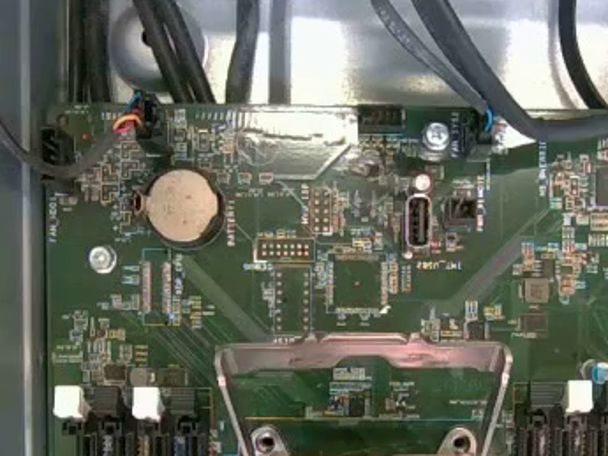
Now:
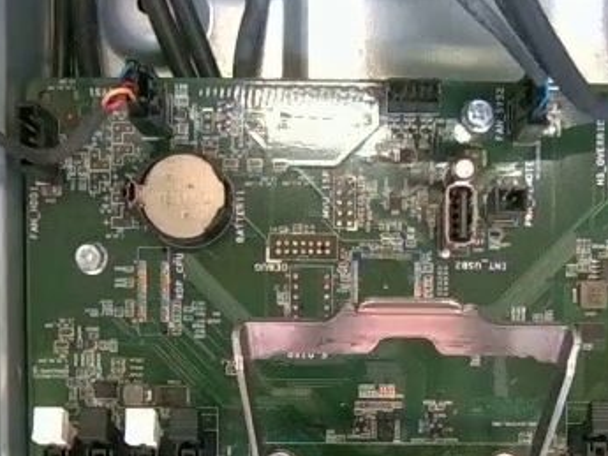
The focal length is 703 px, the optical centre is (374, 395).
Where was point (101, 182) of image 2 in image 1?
[111, 193]
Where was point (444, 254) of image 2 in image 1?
[407, 255]
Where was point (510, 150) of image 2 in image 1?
[464, 165]
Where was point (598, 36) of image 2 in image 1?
[544, 65]
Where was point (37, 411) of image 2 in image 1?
[58, 389]
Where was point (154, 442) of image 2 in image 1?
[157, 416]
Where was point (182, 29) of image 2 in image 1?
[181, 59]
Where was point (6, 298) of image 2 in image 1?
[29, 293]
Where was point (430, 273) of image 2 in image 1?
[395, 272]
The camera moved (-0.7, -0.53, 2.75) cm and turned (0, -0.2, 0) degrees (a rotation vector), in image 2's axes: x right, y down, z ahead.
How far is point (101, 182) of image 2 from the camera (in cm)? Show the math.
Same point in image 1: (111, 193)
Lens distortion: small
With the camera's turn undone = (111, 193) rotated by (0, 0.2, 0) degrees = (114, 193)
Parallax in x = 114 - 101 = 13 px
Pixels from centre = 114 - 374 = -260 px
Depth = (focal length * move right - pixels from centre * move ahead) / parallax = (703 * (-0.7) - (-260) * 2.75) / 13 = (-492.1 - (-715)) / 13 = 222.9 / 13 = 17.1 cm
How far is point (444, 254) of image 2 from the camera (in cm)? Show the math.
Same point in image 1: (407, 255)
Lens distortion: small
With the camera's turn undone = (407, 255) rotated by (0, 0.2, 0) degrees = (409, 255)
Parallax in x = 409 - 444 = -35 px
Pixels from centre = 409 - 374 = 35 px
Depth = (focal length * move right - pixels from centre * move ahead) / parallax = (703 * (-0.7) - 35 * 2.75) / (-35) = (-492.1 - 96.25) / (-35) = -588.35 / (-35) = 16.8 cm
